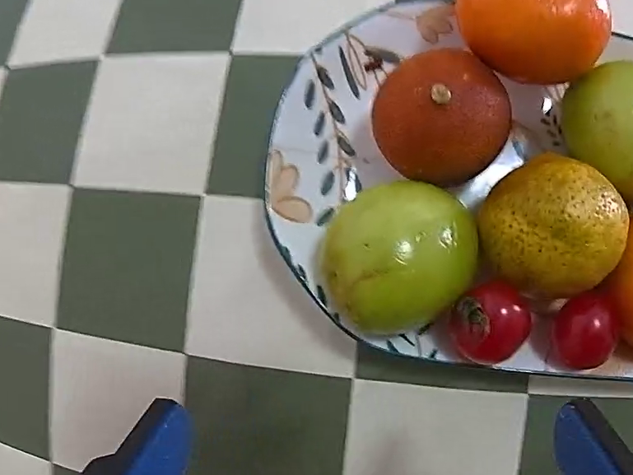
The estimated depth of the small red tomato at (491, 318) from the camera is 177 mm.
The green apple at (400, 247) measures 58 mm across.
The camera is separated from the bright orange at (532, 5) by 161 mm.
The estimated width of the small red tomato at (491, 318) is 30 mm.
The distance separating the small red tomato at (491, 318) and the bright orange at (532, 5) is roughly 116 mm.
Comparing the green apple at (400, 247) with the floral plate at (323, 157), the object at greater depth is the floral plate.
